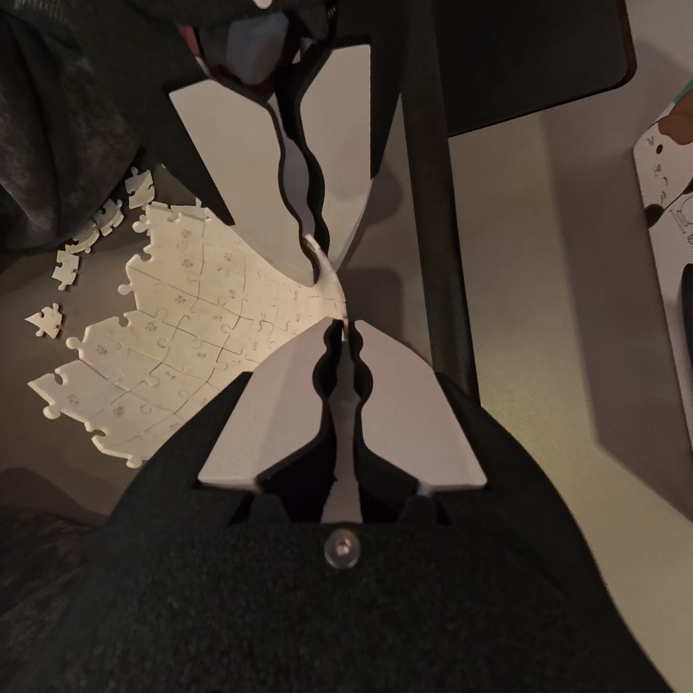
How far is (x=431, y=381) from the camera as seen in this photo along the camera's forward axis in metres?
0.09

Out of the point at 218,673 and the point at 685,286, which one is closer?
the point at 218,673

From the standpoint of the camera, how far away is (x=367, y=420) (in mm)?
78

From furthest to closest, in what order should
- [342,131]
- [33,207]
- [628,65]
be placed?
[33,207], [628,65], [342,131]

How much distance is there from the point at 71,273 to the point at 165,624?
0.33m

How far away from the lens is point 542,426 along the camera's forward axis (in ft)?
0.51

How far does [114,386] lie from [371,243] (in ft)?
0.55

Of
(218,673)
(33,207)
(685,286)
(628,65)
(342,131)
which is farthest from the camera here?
(33,207)

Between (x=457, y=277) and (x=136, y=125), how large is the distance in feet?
0.51

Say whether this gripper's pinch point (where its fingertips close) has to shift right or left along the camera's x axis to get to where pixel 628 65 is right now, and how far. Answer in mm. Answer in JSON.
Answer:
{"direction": "right", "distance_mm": 149}

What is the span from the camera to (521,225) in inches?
6.44

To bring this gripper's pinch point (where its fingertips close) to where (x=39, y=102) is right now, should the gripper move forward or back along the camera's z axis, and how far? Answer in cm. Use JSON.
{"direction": "forward", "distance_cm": 4.2}

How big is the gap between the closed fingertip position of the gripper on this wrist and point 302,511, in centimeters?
12.6

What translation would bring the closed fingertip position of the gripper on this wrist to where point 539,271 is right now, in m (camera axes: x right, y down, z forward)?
(0.106, -0.031, 0.017)

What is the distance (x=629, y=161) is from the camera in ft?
0.49

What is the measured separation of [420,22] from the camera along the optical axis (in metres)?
0.19

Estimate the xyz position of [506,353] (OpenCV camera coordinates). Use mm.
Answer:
(89, 4, 162)

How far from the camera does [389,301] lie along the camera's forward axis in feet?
0.60

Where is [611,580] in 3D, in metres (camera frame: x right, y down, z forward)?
(0.129, 0.114, 0.141)

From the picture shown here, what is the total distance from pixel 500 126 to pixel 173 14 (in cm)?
17.2

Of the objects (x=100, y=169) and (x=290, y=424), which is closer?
(x=290, y=424)

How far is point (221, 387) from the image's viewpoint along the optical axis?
0.19m

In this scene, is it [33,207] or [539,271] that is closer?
[539,271]

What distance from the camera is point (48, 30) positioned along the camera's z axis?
0.16 m

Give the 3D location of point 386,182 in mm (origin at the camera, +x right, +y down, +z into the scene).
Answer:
(26, -106, 188)

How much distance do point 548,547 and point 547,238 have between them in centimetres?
16.1

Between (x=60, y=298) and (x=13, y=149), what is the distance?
13.4 centimetres
